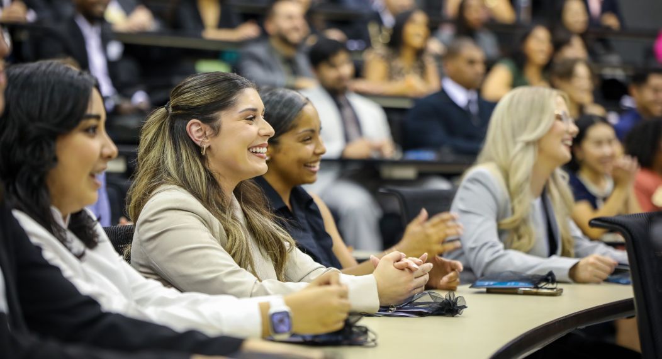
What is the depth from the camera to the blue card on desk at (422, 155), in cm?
976.0
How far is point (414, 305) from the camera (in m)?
3.84
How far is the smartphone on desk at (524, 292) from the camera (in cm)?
468.7
